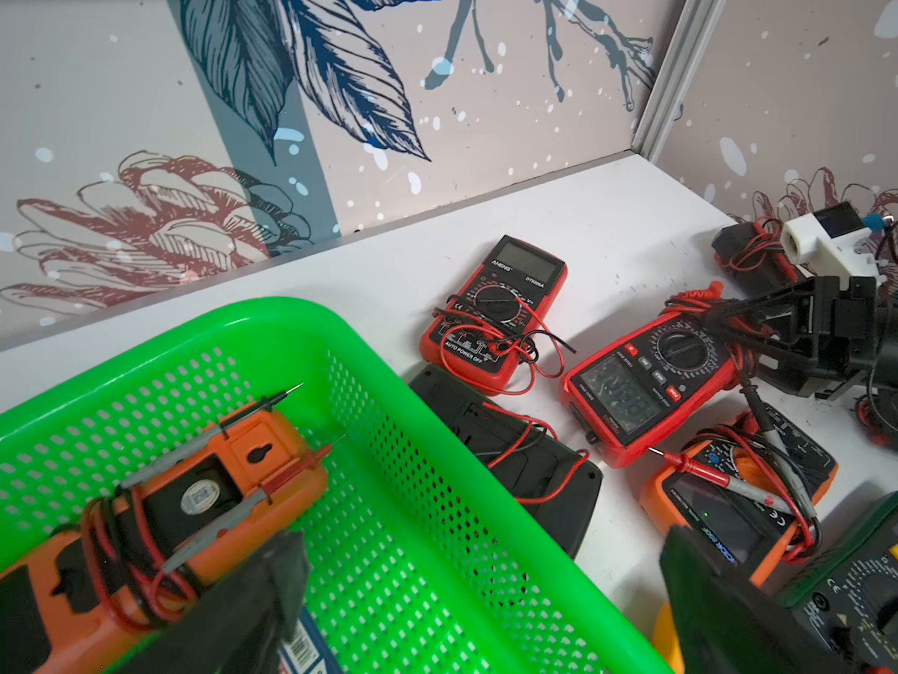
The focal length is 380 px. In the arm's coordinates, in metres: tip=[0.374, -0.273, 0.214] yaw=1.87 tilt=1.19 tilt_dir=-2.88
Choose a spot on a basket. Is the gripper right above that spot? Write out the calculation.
Basket: pixel (444, 586)
Going straight down, the gripper lands at: (455, 627)
Gap right in the image ~ -0.008 m
Gap up in the image ~ 0.020 m
Image right, in the arm's axes = (cos(yaw), sin(yaw)) = (cos(1.87), sin(1.87)) = (-0.295, 0.956)
Image up, in the arm's axes = (-sin(yaw), cos(yaw)) = (-0.956, -0.295)
Move = gap right * image right + gap up * image up = -0.008 * (-0.295, 0.956) + 0.020 * (-0.956, -0.295) = (-0.017, -0.014) m
Goal = tip + move = (0.374, -0.273) + (-0.017, -0.014) = (0.357, -0.287) m
Length of the move = sqrt((-0.017)**2 + (-0.014)**2) = 0.022 m
Lined up (within 0.02 m)? 0.022 >= 0.02, so no
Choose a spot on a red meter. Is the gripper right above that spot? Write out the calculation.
Red meter: pixel (504, 298)
Going straight down, the gripper lands at: (455, 627)
Gap right in the image ~ 0.036 m
Gap up in the image ~ 0.245 m
Image right, in the arm's axes = (cos(yaw), sin(yaw)) = (cos(1.87), sin(1.87)) = (-0.295, 0.956)
Image up, in the arm's axes = (-sin(yaw), cos(yaw)) = (-0.956, -0.295)
Move = gap right * image right + gap up * image up = 0.036 * (-0.295, 0.956) + 0.245 * (-0.956, -0.295) = (-0.245, -0.038) m
Goal = tip + move = (0.374, -0.273) + (-0.245, -0.038) = (0.129, -0.311) m
Length of the move = sqrt((-0.245)**2 + (-0.038)**2) = 0.248 m
Lined up (within 0.02 m)? 0.248 >= 0.02, so no
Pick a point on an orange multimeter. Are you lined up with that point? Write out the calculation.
Orange multimeter: pixel (751, 532)
Going straight down, the gripper lands at: (455, 627)
Gap right in the image ~ 0.200 m
Gap up in the image ~ 0.047 m
Image right, in the arm's axes = (cos(yaw), sin(yaw)) = (cos(1.87), sin(1.87)) = (-0.295, 0.956)
Image up, in the arm's axes = (-sin(yaw), cos(yaw)) = (-0.956, -0.295)
Move = gap right * image right + gap up * image up = 0.200 * (-0.295, 0.956) + 0.047 * (-0.956, -0.295) = (-0.104, 0.177) m
Goal = tip + move = (0.374, -0.273) + (-0.104, 0.177) = (0.270, -0.096) m
Length of the move = sqrt((-0.104)**2 + 0.177**2) = 0.205 m
Lined up (within 0.02 m)? 0.205 >= 0.02, so no
